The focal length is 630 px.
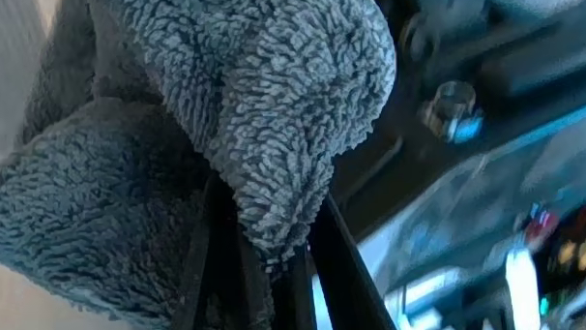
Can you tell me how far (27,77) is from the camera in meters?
0.470

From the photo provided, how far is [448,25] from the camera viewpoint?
44.9 cm

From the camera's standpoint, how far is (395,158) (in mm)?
362

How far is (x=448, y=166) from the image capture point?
1.139 feet

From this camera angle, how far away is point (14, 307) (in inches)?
24.94

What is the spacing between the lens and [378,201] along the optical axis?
34.7 centimetres
